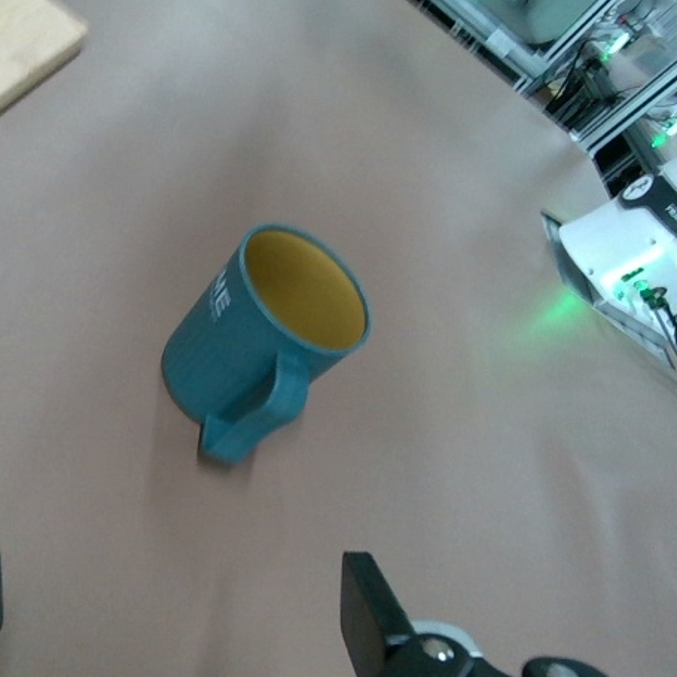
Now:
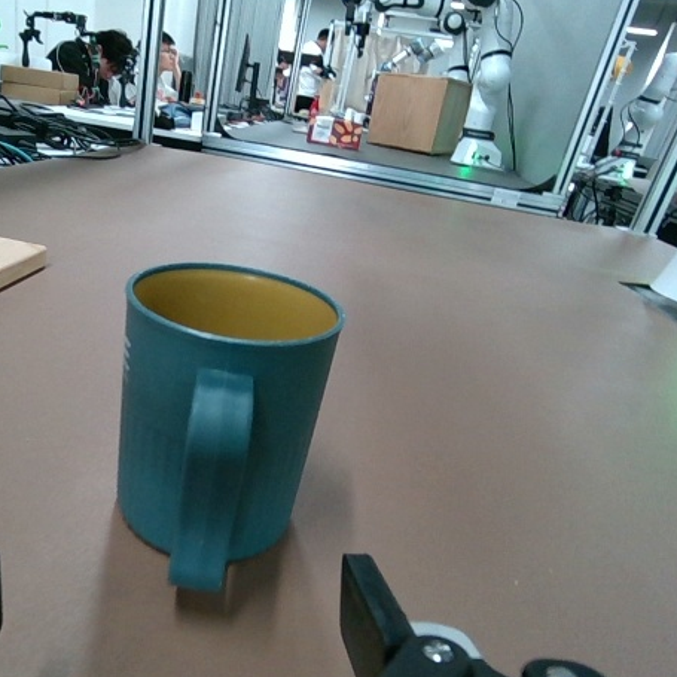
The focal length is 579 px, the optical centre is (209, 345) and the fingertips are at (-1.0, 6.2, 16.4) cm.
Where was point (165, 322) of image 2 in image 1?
[264, 309]
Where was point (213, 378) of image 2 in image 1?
[288, 364]
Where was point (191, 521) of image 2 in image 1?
[233, 422]
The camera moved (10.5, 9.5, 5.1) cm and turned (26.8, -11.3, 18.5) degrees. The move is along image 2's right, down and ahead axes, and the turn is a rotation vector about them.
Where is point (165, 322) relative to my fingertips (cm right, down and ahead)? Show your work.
Same point in image 1: (264, 309)
Lens distortion: small
Corrected for the turn = (264, 309) rotated by (-26.8, 11.3, -18.5) degrees = (424, 555)
Parallax in x = 424 - 165 = 259 px
Pixels from centre = 424 - 209 = 215 px
Depth = (focal length * move right - pixels from centre * move ahead) / parallax = (579 * 10.5 - 215 * 5.1) / 259 = (6079.5 - 1096.5) / 259 = 4983 / 259 = 19.2 cm
Right of the camera = (x - centre x) * depth / focal length = (165 - 209) * 19.2 / 579 = -1.5 cm
Down from the camera = (y - centre y) * depth / focal length = (322 - 345) * 19.2 / 579 = -0.8 cm
Offset = (right, down, depth) - fingertips = (-1.5, -0.8, 19.2) - (-1.0, 6.2, 16.4) = (-0.5, -7.0, 2.8) cm
Between the fingers? no
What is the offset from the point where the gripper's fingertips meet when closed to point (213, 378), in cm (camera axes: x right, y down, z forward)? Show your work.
Same point in image 1: (288, 364)
Lens distortion: small
Corrected for the turn = (288, 364) rotated by (-26.8, 11.3, -18.5) degrees = (479, 612)
Parallax in x = 479 - 213 = 266 px
Pixels from centre = 479 - 209 = 270 px
Depth = (focal length * move right - pixels from centre * move ahead) / parallax = (579 * 10.5 - 270 * 5.1) / 266 = (6079.5 - 1377) / 266 = 4702.5 / 266 = 17.7 cm
Right of the camera = (x - centre x) * depth / focal length = (213 - 209) * 17.7 / 579 = 0.1 cm
Down from the camera = (y - centre y) * depth / focal length = (378 - 345) * 17.7 / 579 = 1.0 cm
Offset = (right, down, depth) - fingertips = (0.1, 1.0, 17.7) - (-1.0, 6.2, 16.4) = (1.1, -5.2, 1.3) cm
Between the fingers? no
